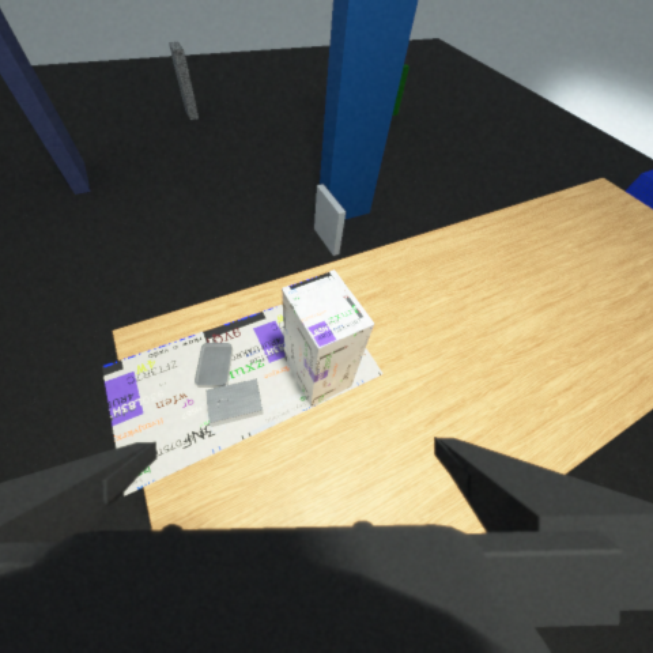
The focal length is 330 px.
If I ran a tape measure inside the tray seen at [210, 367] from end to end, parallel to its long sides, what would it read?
Approx. 93 mm.
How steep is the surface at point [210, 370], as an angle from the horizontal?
Approx. 0°.
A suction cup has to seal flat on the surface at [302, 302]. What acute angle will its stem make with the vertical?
Approx. 0°.
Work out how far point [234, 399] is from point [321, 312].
Approx. 274 mm.
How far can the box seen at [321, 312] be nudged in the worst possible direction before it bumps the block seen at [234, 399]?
Approx. 75 mm.
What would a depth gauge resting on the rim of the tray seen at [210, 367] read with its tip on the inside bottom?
Approx. 12 mm.
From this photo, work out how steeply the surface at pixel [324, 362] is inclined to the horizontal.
Approx. 90°.
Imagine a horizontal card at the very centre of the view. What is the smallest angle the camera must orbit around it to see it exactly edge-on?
Approx. 56°.
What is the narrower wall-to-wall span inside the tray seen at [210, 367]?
Approx. 59 mm.
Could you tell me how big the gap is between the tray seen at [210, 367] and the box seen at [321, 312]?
Approx. 115 mm.
